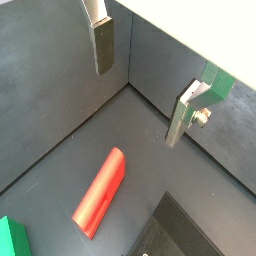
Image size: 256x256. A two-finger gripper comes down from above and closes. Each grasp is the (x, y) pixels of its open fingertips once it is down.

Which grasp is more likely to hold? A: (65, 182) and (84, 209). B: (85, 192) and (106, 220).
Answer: B

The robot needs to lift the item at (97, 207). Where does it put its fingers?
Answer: [[91, 182], [115, 203]]

